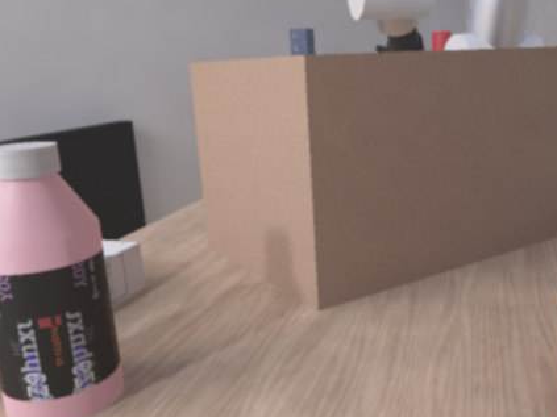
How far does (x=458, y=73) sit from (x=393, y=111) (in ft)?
0.22

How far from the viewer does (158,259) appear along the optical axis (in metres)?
0.54

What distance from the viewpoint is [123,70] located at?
8.548 ft

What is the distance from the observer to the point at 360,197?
39.8 centimetres

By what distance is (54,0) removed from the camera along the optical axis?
94.84 inches

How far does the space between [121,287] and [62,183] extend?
0.17m

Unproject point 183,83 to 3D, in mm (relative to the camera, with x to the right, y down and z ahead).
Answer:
(-437, -583, 2776)

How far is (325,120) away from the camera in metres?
0.37

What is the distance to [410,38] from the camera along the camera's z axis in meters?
0.93

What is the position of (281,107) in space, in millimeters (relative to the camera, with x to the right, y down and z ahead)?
(2, -68, 395)

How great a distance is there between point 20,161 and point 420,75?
262 millimetres

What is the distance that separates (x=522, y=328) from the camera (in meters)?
0.35

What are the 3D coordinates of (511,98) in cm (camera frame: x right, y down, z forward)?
(18.7, -8.9, 45.2)

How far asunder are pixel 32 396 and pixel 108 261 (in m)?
0.15

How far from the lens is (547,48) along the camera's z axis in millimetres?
462

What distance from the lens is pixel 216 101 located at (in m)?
0.49
